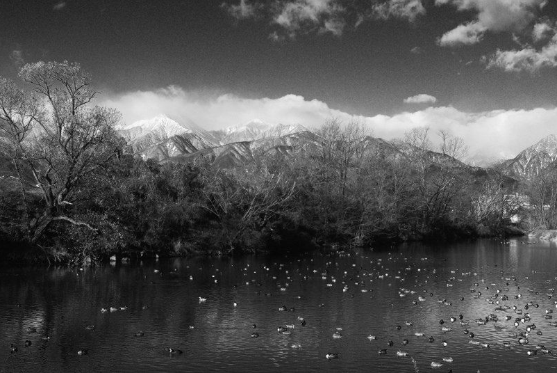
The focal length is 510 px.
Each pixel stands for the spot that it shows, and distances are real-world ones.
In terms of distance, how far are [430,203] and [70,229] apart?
57.0 metres

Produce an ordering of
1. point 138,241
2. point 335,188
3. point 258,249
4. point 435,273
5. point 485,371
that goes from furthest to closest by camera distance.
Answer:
1. point 335,188
2. point 258,249
3. point 138,241
4. point 435,273
5. point 485,371

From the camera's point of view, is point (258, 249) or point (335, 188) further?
point (335, 188)

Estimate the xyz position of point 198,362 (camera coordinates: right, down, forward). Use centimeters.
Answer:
(-225, 499, 1458)

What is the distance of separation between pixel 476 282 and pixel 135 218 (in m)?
27.1

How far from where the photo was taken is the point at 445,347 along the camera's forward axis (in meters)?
16.1

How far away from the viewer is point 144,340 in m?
16.8

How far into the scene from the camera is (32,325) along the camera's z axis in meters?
18.6

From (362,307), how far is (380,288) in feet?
18.4

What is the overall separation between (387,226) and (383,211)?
2.12m

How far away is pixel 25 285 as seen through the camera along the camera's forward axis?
27.4 meters

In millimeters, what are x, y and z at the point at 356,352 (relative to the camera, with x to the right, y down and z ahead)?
(2401, 5075, 15673)

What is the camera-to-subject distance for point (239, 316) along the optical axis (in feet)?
67.6

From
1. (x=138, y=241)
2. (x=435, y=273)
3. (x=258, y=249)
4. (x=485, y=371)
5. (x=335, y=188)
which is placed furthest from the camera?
(x=335, y=188)

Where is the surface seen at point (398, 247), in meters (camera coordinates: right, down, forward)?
(14.56, 7.37, 61.46)

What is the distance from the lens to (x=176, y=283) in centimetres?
2927

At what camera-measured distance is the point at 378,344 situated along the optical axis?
1648 cm

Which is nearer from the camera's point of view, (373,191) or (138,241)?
(138,241)

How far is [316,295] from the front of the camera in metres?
25.7

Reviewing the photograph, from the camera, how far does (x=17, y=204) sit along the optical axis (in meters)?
38.6

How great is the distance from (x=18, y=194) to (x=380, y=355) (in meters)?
34.0

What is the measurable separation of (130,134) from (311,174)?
81.9ft
